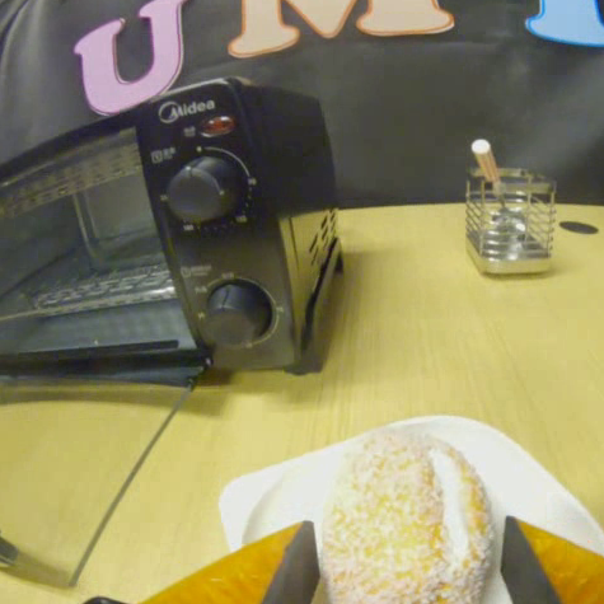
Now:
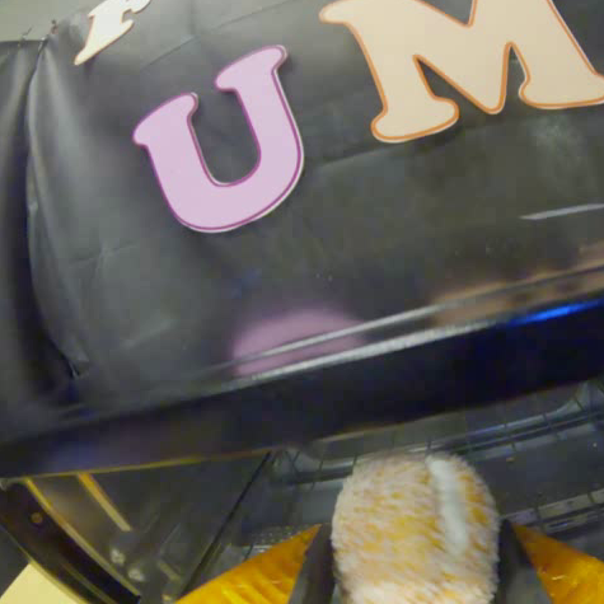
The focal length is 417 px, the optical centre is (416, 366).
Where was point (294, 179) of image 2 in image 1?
[171, 81]
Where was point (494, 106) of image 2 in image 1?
[330, 32]
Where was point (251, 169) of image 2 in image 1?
[145, 73]
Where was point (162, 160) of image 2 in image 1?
[88, 65]
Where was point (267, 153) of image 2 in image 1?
[158, 62]
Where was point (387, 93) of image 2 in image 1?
[248, 22]
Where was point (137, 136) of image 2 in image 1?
[77, 48]
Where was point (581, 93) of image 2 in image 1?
[416, 24]
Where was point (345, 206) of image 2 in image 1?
hidden
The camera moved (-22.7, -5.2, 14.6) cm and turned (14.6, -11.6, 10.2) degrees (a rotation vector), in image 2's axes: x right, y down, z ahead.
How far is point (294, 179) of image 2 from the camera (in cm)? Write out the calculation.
Same point in image 1: (171, 81)
Lens distortion: too large to triangulate
Depth by eye ≈ 50.9 cm
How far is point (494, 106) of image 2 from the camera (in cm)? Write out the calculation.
Same point in image 1: (330, 32)
Lens distortion: too large to triangulate
Depth by eye ≈ 44.3 cm
